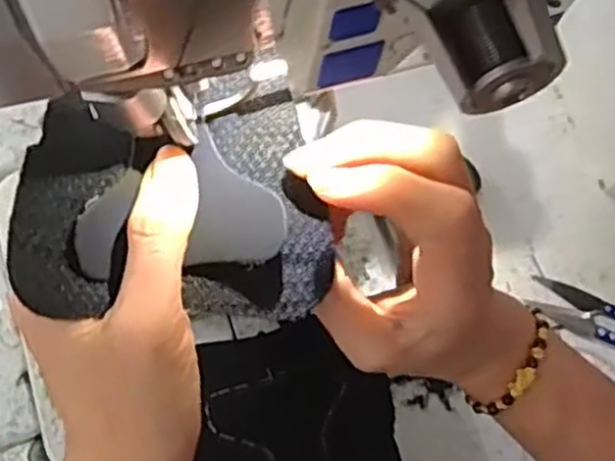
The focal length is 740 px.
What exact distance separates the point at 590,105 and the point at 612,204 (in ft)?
0.20

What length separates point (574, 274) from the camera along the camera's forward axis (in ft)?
1.43

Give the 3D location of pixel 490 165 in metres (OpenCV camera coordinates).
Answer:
(0.109, -0.039, 0.451)

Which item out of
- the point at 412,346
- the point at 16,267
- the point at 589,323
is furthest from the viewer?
the point at 589,323

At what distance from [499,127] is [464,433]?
0.18 meters

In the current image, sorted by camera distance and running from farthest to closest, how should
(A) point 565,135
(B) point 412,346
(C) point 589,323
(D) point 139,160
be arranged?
(A) point 565,135
(C) point 589,323
(B) point 412,346
(D) point 139,160

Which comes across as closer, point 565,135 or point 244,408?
point 244,408

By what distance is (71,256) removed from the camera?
0.23 meters

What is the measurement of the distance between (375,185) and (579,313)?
250 mm

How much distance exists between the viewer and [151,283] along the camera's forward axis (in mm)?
223

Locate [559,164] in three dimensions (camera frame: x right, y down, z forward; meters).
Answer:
(0.154, -0.040, 0.462)

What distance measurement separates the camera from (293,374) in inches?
13.57

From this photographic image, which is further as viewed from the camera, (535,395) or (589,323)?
(589,323)

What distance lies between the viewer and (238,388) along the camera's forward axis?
33.8 cm

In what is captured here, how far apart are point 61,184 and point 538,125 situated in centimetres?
32.8

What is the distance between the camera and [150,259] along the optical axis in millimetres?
224

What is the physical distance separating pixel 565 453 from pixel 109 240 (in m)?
0.22

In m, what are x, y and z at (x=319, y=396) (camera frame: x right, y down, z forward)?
(0.005, 0.077, 0.344)

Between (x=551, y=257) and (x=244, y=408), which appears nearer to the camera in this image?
(x=244, y=408)

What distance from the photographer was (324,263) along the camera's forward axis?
24.8cm

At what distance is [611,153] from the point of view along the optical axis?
0.45 meters

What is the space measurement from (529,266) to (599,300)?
0.140ft

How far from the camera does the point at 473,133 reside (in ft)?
1.49
